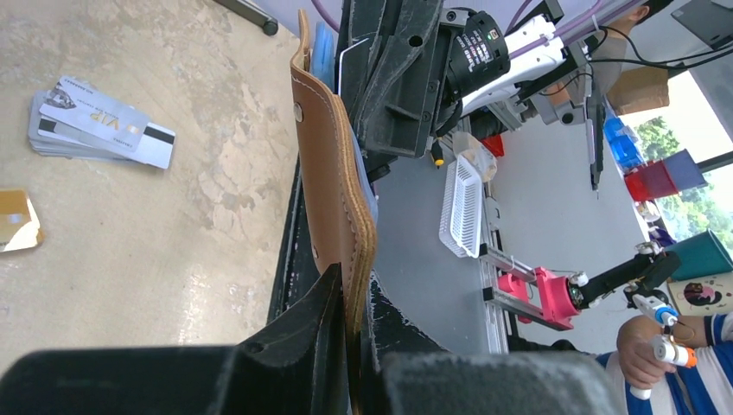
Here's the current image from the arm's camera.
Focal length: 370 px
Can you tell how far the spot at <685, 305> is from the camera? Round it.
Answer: 79in
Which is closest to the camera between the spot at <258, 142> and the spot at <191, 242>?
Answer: the spot at <191, 242>
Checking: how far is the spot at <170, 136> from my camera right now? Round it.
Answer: 18in
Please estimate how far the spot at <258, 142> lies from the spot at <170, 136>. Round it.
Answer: 6in
